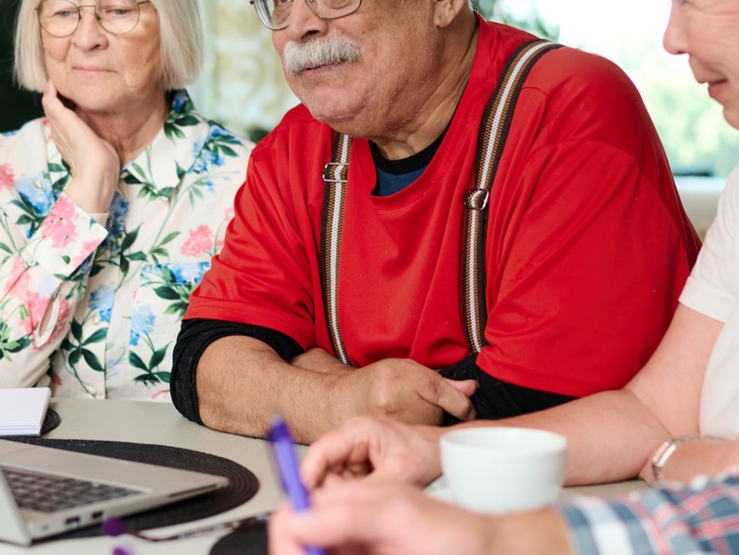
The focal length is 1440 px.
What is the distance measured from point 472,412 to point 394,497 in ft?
2.44

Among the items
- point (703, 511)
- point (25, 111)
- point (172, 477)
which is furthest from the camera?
point (25, 111)

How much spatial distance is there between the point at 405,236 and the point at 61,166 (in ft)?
2.17

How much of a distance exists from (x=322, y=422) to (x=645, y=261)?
43 cm

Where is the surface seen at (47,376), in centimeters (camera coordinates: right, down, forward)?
(-49, 15, 216)

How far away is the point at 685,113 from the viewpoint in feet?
27.3

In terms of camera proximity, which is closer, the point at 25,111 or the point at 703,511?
the point at 703,511

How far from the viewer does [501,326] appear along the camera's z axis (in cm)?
169

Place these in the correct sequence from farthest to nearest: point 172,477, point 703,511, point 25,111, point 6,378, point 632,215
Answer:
point 25,111, point 6,378, point 632,215, point 172,477, point 703,511

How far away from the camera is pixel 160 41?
2.28 m

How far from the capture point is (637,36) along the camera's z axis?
842 centimetres

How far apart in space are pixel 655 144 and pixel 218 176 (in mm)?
737

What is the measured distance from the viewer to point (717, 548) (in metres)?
0.99

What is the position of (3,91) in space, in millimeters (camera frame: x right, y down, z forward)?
(-1344, -683, 5201)

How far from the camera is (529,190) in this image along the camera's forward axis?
173cm

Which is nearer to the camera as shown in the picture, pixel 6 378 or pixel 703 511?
pixel 703 511

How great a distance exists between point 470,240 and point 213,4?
4.89 metres

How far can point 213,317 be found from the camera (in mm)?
1842

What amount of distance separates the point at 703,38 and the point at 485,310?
1.64 ft

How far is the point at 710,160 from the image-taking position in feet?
27.3

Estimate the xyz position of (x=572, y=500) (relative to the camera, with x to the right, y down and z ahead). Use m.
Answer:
(0.17, 0.19, 1.25)

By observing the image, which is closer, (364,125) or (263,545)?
(263,545)

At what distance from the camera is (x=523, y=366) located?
5.39 ft
